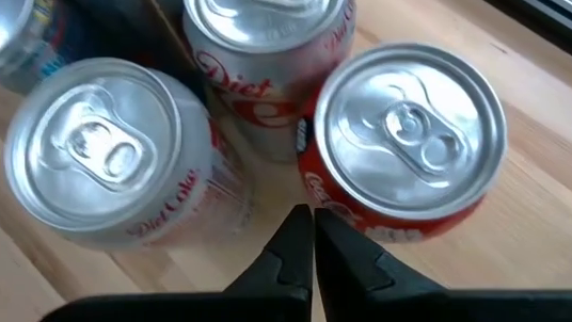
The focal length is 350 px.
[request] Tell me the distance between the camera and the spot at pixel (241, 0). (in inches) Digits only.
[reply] 4.4
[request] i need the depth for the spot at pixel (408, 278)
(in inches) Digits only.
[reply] 2.5
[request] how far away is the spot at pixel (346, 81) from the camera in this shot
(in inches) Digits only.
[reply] 4.2
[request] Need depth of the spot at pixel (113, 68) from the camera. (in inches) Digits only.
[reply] 4.3
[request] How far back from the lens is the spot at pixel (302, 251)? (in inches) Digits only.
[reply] 2.9
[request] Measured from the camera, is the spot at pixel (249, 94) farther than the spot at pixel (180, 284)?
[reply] no
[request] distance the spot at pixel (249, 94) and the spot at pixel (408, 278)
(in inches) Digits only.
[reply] 3.4
